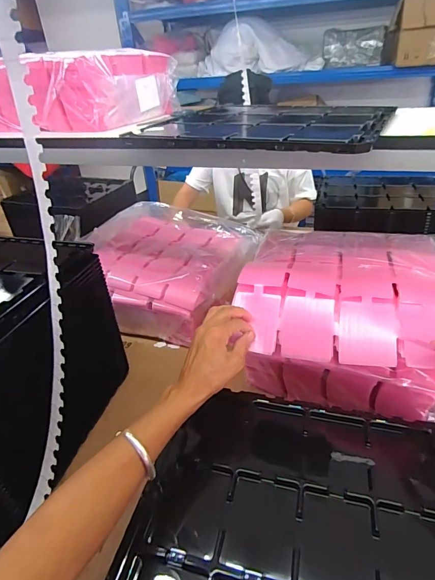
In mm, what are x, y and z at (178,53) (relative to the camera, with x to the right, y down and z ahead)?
(-236, -1443, 2081)

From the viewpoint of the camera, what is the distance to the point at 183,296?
2.452 feet

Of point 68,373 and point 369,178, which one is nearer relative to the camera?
point 68,373

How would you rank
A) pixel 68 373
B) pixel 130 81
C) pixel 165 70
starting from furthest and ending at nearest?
pixel 165 70
pixel 130 81
pixel 68 373

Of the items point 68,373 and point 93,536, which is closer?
point 93,536

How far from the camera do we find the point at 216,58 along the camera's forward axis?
2042mm

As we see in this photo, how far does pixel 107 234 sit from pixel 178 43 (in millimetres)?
1840

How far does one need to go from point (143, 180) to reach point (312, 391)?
243.3cm

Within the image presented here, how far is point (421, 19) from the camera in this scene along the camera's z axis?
150.2cm

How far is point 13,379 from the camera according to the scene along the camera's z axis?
1.671 ft

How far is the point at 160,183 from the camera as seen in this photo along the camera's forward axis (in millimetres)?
2506

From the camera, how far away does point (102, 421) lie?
0.696 meters

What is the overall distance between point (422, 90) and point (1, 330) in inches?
104.31

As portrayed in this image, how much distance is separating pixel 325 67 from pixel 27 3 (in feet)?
5.954

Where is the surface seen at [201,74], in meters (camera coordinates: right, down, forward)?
(-0.093, -1.303, 2.069)

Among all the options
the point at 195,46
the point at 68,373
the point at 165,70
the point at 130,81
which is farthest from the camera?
the point at 195,46

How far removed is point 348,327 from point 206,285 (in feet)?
1.117

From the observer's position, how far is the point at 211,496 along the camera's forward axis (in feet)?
1.769

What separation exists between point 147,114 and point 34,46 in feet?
6.938

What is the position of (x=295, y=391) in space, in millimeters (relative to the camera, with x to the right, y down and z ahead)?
(147, 191, 678)

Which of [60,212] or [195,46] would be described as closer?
[60,212]

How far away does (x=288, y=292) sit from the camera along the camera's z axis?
55.8 centimetres

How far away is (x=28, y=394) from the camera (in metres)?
0.545
